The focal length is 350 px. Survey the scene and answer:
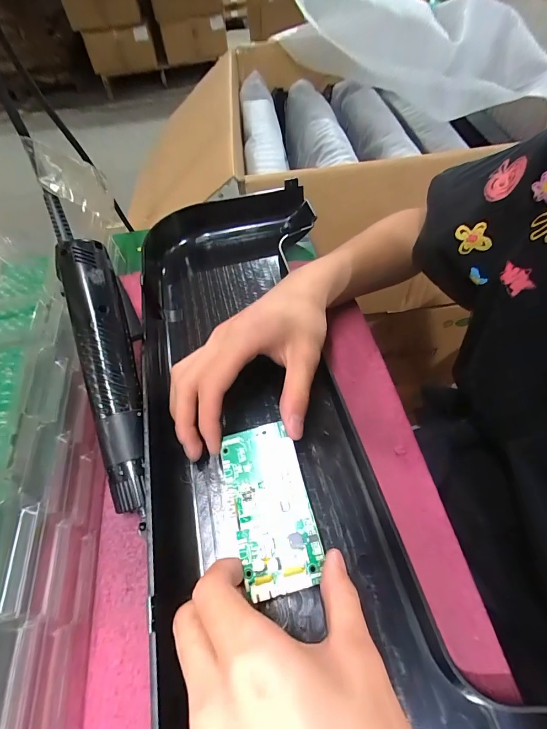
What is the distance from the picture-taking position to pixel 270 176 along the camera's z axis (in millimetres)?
440

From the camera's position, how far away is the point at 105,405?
0.774 feet

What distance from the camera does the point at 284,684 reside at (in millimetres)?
126

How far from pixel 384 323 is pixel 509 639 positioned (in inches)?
19.99

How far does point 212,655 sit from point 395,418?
19.3 centimetres

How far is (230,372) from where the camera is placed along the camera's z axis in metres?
0.231

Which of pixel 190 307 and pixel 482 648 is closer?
pixel 482 648

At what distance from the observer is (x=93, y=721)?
0.187 m

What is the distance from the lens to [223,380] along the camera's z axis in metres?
0.230

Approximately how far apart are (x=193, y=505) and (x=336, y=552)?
0.327 ft

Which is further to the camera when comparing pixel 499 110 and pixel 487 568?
pixel 499 110

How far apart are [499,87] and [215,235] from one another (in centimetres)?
57.7

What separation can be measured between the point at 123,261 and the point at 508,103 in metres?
0.690

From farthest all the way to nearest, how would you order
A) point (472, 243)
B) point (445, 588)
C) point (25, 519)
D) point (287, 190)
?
point (287, 190), point (472, 243), point (445, 588), point (25, 519)

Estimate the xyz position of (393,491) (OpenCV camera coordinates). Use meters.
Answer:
(0.083, 0.087, 0.245)

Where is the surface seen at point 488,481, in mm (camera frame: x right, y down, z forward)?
(204, 111, 341)

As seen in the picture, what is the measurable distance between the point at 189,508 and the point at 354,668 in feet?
0.446

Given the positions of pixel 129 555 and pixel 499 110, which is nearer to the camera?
pixel 129 555

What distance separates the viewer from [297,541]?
0.683 feet

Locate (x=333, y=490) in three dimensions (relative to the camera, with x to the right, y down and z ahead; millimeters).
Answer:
(41, 86, 242)

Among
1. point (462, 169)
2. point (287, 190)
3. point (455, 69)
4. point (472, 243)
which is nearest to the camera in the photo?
point (472, 243)

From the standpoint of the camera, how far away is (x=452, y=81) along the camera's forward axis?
606 mm

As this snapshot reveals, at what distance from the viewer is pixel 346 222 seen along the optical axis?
0.483 metres
